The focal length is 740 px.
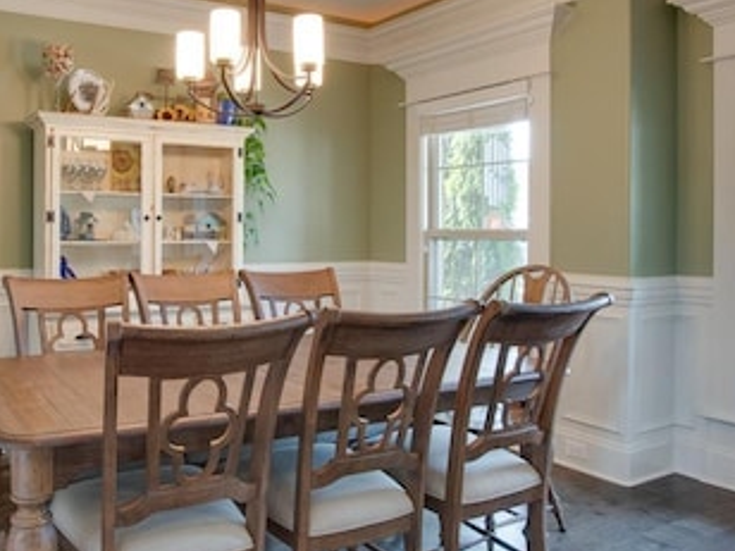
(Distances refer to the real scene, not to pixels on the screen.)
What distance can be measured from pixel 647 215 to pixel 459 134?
1318 mm

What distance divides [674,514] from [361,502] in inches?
76.8

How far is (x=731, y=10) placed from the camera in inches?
148

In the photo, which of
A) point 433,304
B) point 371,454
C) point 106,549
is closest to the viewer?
point 106,549

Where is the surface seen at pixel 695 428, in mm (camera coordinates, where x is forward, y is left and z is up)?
(4040, -1590, -749)

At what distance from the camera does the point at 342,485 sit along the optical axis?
2.16m

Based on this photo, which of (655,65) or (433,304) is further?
(433,304)

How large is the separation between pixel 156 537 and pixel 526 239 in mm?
3083

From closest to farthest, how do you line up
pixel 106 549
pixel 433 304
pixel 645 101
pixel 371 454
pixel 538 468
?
pixel 106 549, pixel 371 454, pixel 538 468, pixel 645 101, pixel 433 304

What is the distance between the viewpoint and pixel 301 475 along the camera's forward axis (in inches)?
77.7

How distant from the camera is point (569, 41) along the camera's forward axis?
4.05m

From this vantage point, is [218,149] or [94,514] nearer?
[94,514]

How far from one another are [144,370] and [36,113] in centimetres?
265

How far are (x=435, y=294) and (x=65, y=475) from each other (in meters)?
3.46

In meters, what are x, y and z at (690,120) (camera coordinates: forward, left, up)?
(3.99, -1.59, 0.79)

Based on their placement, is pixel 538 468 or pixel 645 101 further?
pixel 645 101

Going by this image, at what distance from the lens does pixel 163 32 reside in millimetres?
4223

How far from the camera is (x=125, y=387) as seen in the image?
2143 mm

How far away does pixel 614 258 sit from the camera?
12.7 ft

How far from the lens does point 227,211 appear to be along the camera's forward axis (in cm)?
435

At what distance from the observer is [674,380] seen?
13.4 ft

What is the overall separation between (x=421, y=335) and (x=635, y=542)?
1736 mm

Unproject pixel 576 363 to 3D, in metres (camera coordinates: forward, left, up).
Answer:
(4.09, -1.05, -0.45)
